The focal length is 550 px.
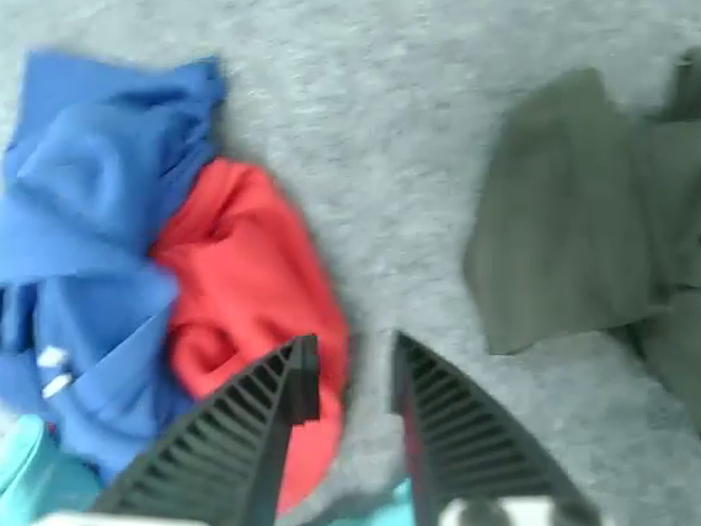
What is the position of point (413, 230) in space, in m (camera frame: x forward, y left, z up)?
(0.265, -0.030, 0.016)

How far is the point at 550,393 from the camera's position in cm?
25.9

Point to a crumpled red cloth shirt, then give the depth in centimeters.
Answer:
[247, 270], 22.1 centimeters

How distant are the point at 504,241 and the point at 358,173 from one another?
76mm

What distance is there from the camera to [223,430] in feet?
0.32

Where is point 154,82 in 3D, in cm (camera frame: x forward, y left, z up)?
(25.4, 9.0, 8.2)

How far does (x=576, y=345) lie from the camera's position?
25.7 centimetres

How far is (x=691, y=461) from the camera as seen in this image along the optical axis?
0.828 feet

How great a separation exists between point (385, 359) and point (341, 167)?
0.10 metres

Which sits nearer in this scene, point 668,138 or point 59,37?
point 668,138

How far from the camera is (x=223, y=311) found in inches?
8.39

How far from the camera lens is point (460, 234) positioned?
26.2 cm

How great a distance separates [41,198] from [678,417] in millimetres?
279

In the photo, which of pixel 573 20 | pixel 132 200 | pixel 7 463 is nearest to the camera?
pixel 132 200

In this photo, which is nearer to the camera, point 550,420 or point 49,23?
point 550,420

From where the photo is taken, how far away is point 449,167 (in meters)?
0.26

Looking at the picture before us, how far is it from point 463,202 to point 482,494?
0.639 ft

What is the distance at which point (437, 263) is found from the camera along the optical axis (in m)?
0.26
